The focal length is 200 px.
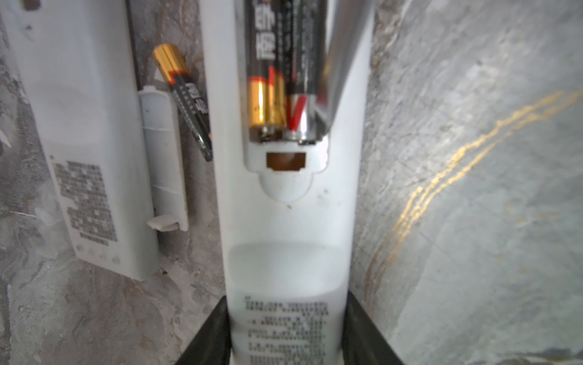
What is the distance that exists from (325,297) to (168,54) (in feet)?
0.34

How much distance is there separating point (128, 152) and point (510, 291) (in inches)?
6.30

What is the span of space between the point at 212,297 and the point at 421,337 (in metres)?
0.11

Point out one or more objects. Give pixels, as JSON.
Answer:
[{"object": "white remote control", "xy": [287, 252]}]

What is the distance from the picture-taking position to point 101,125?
0.08 m

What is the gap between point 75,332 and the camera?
169mm

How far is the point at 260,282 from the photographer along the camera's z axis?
0.243 feet

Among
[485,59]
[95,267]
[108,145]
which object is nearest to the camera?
[485,59]

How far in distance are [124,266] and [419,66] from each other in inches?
5.72

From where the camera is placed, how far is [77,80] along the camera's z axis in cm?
7.5

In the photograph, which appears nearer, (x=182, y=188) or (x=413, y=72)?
(x=413, y=72)

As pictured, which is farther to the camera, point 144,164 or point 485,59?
point 144,164

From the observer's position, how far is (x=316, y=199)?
6.5 centimetres

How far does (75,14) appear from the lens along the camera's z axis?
6.9 cm

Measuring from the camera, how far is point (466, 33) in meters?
0.06

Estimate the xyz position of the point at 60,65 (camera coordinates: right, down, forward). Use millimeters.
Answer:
(-82, -42, 75)

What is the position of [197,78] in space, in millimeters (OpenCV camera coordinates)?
(-36, -43, 85)

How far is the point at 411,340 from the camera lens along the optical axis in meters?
0.09
